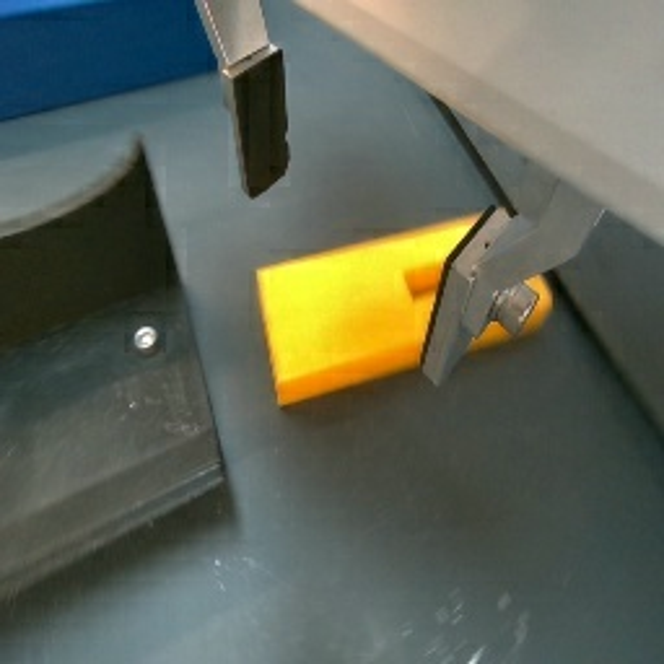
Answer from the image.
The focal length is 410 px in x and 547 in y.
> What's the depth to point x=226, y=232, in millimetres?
About 248 mm.
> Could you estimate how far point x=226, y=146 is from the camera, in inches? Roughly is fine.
About 11 in.
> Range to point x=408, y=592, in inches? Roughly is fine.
About 7 in.
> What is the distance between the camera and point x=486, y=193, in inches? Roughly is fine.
About 11 in.
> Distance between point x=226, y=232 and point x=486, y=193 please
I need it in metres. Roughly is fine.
About 0.17 m.
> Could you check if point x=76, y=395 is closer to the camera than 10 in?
Yes.
